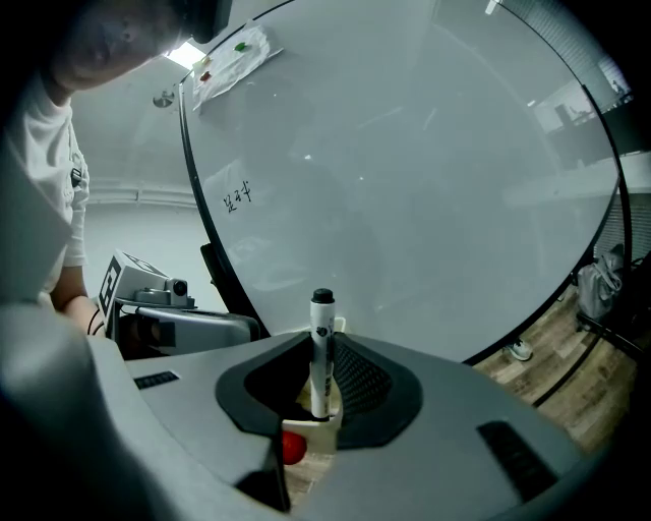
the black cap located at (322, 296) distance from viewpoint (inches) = 4.2
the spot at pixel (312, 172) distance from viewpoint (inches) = 6.0
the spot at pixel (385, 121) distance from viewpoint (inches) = 4.9
